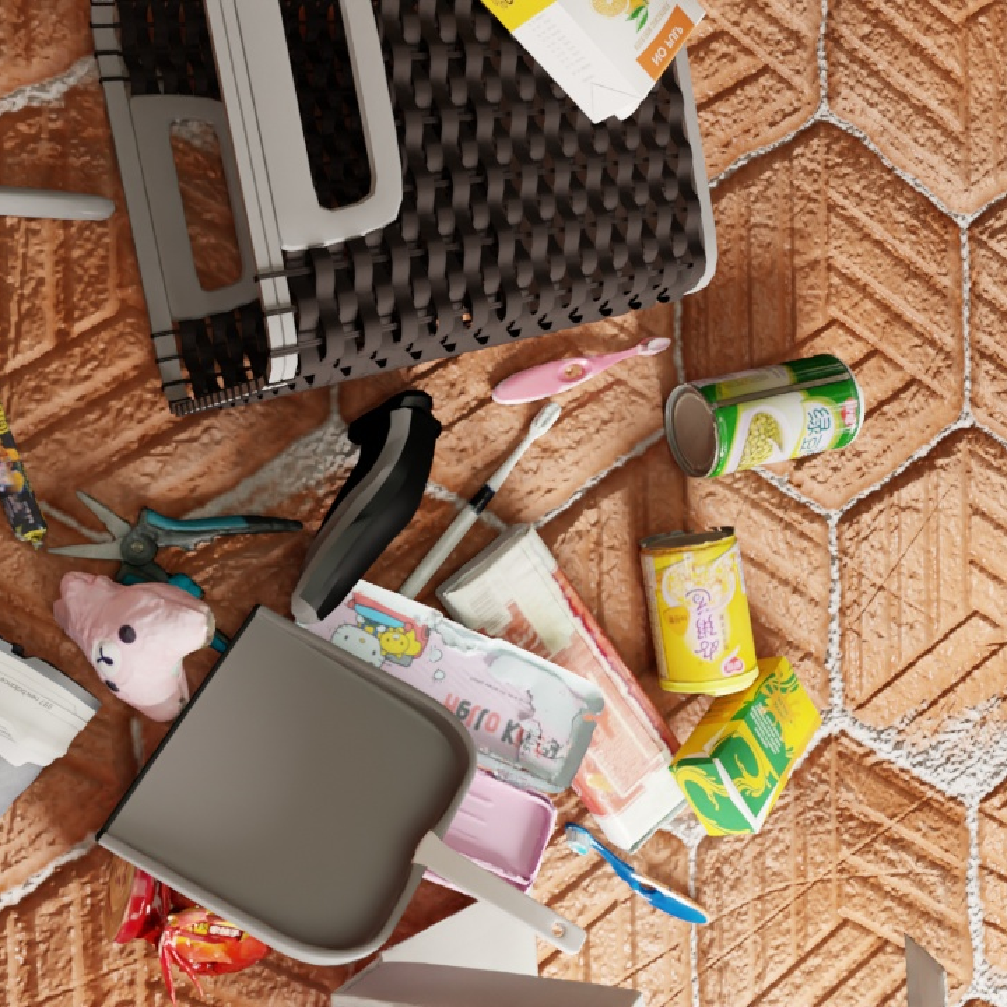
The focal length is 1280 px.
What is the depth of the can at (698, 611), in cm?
86.4
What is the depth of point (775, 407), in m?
0.846
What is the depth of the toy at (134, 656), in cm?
73.3
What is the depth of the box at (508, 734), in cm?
79.2
